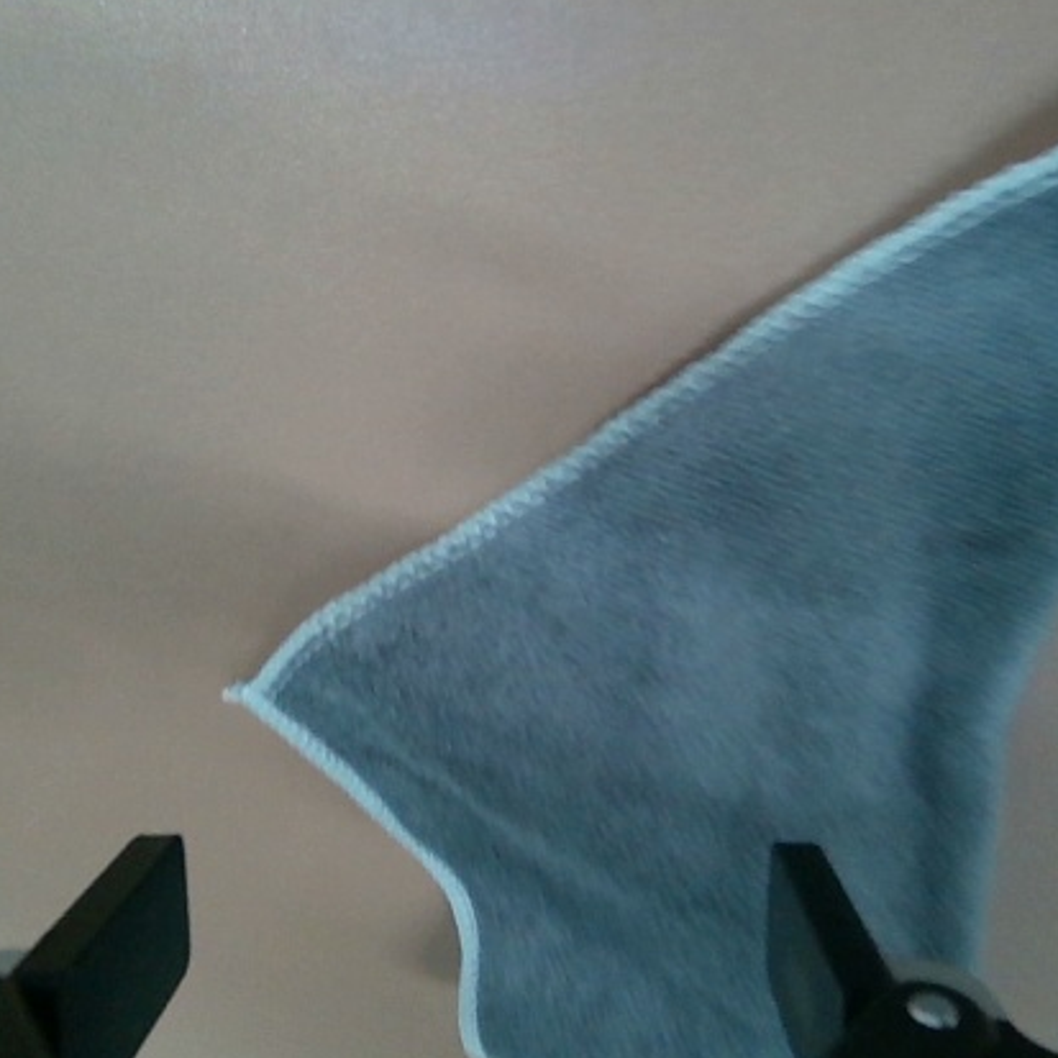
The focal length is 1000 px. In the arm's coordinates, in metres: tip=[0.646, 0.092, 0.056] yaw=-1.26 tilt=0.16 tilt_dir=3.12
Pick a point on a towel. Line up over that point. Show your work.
Towel: pixel (746, 626)
Going straight down, the gripper lands at: (514, 704)
Error right in the picture ≈ 0.050 m
Error up in the picture ≈ 0.020 m
Picture right, in the arm's axes = (cos(yaw), sin(yaw)) = (cos(-1.26), sin(-1.26)) = (0.306, -0.952)
Picture up, in the arm's axes = (-sin(yaw), cos(yaw)) = (0.952, 0.306)
Move = error right · picture right + error up · picture up = 0.050 · (0.306, -0.952) + 0.020 · (0.952, 0.306) = (0.034, -0.041) m
Target = tip + move = (0.646, 0.092) + (0.034, -0.041) = (0.680, 0.051) m
Distance to move = √(0.034² + (-0.041)²) = 0.053 m
Lined up to begin with (within 0.02 m)? 0.053 ≥ 0.02, so no
